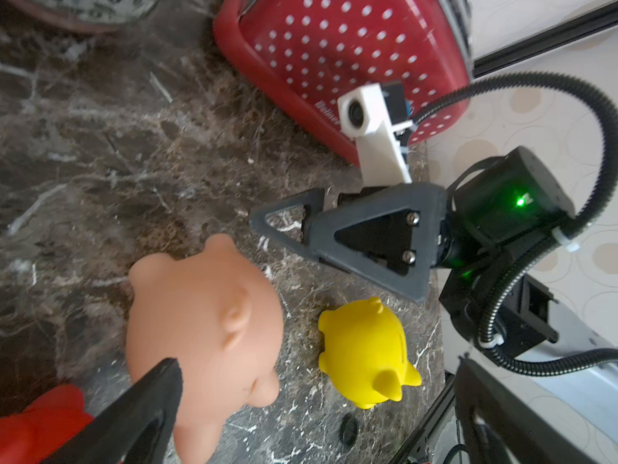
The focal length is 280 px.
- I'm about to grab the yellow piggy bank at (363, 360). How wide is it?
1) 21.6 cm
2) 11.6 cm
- 2
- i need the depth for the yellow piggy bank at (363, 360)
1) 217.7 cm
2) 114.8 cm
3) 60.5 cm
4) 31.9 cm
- 4
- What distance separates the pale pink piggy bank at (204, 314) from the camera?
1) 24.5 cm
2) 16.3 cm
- 2
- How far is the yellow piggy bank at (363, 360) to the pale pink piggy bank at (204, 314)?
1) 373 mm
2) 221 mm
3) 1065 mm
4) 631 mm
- 2
